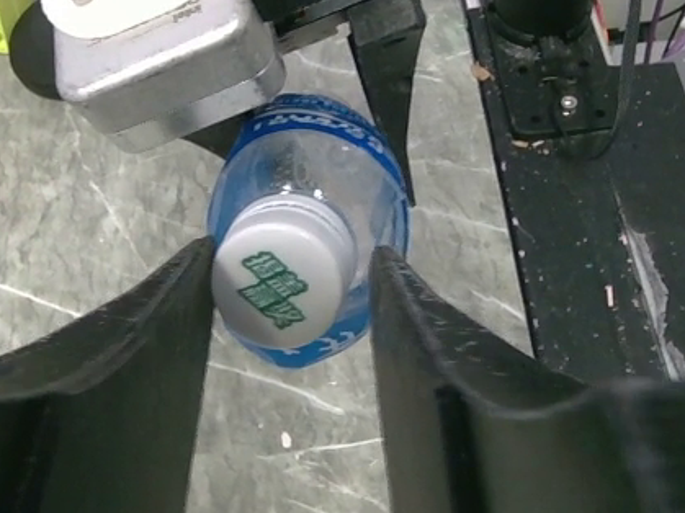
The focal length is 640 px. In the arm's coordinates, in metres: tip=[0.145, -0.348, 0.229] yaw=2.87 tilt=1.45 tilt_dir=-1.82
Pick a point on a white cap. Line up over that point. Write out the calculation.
White cap: pixel (286, 254)
Going straight down, the gripper lands at: (294, 259)
Gap right in the picture ≈ 0.001 m
Gap up in the picture ≈ -0.006 m
Picture right, in the arm's axes = (cos(yaw), sin(yaw)) = (cos(2.87), sin(2.87)) = (-0.963, 0.268)
Picture up, in the arm's axes = (-sin(yaw), cos(yaw)) = (-0.268, -0.963)
Move = gap right × picture right + gap up × picture up = 0.001 × (-0.963, 0.268) + (-0.006) × (-0.268, -0.963) = (0.001, 0.006) m
Goal = tip + move = (0.145, -0.348) + (0.001, 0.006) = (0.146, -0.342) m
Distance to move = √(0.001² + 0.006²) = 0.006 m
Lined up to begin with (within 0.02 m)? 0.006 < 0.02, so yes
